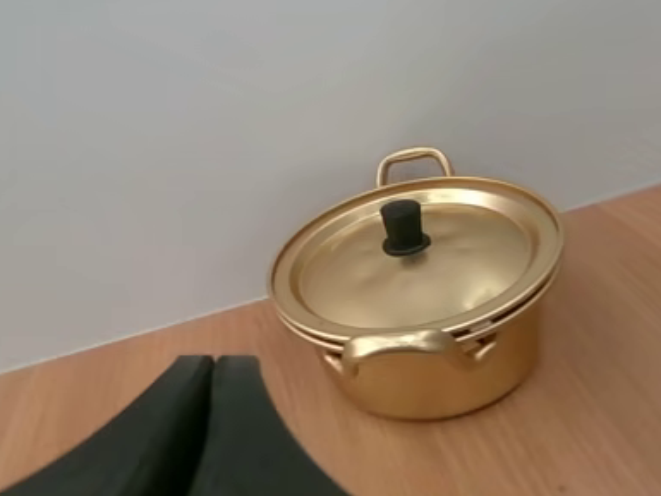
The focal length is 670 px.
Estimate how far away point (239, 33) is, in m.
0.435
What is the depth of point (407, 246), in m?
0.381
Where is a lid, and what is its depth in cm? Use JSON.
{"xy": [435, 253], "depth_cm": 37.2}
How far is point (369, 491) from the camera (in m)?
0.337
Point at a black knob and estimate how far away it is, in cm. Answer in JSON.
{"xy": [400, 213], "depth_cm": 37.5}
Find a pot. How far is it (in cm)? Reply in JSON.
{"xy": [416, 285], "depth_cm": 35.2}
